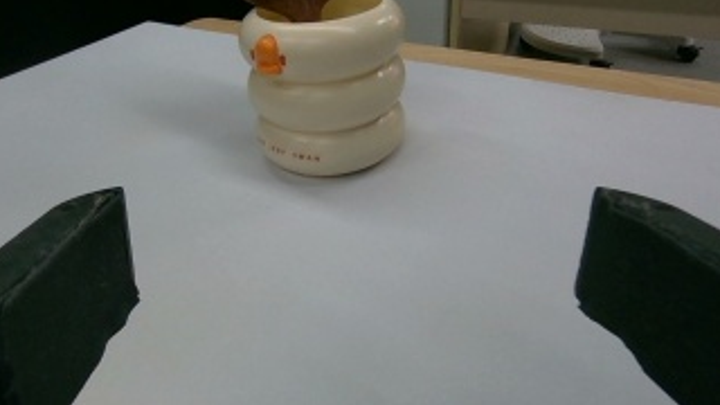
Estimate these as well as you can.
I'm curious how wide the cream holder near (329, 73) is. Looks like 9.6cm.
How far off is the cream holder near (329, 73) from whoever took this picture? Somewhere near 27.3cm.
